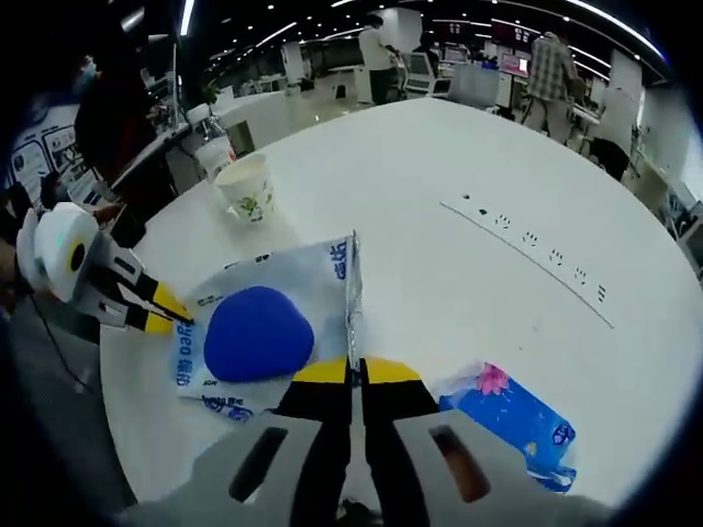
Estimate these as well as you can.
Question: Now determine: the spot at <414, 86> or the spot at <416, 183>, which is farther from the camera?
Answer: The spot at <414, 86> is deeper.

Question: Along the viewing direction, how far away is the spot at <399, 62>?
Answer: It's about 229.1 cm away.

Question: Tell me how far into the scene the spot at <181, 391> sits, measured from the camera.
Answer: It's about 14.5 cm away.

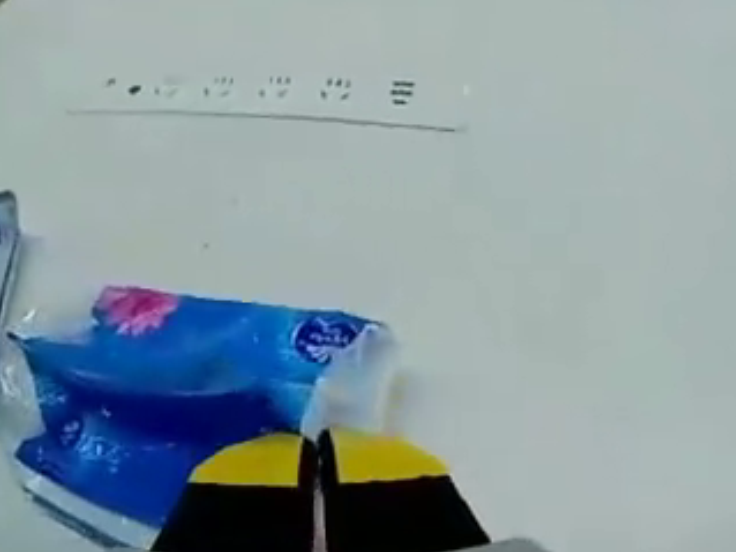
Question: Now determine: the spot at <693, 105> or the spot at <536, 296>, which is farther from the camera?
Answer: The spot at <693, 105> is deeper.

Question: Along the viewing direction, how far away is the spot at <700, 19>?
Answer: It's about 40.9 cm away.

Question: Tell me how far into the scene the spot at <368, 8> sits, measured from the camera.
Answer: It's about 40.8 cm away.

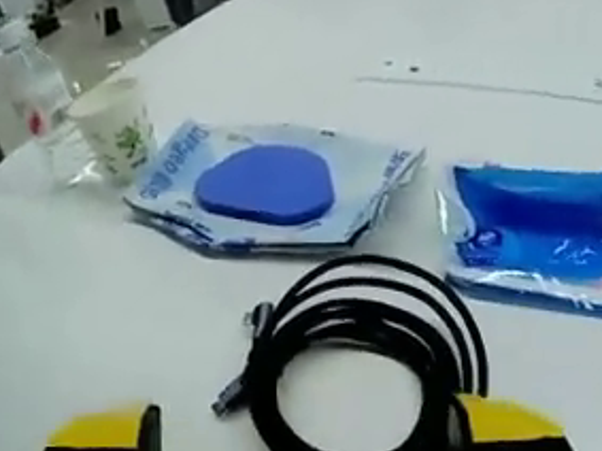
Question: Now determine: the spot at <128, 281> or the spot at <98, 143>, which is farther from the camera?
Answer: The spot at <98, 143> is deeper.

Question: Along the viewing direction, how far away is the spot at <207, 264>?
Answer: It's about 29.2 cm away.

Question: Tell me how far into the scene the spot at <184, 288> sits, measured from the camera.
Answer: It's about 28.1 cm away.

